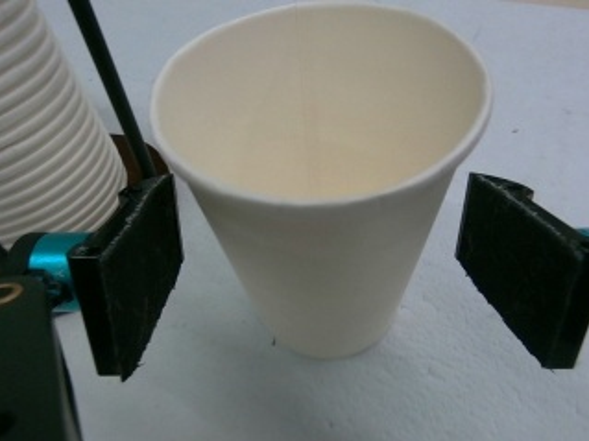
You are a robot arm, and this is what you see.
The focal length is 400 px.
Q: Is the spot at pixel (133, 200) at less than 140 millimetres from the camera? Return a boolean.
A: true
Q: closer one? the spot at pixel (375, 220) / the spot at pixel (312, 406)
Reply in plain English.
A: The spot at pixel (375, 220) is closest.
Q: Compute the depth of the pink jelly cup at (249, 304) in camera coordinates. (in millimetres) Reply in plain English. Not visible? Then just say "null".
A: null
Q: Please report the distance between the lens and the cup at (324, 185). (in millimetres) Reply in plain English. Not visible? Then just say "null".
A: Approximately 142 millimetres.
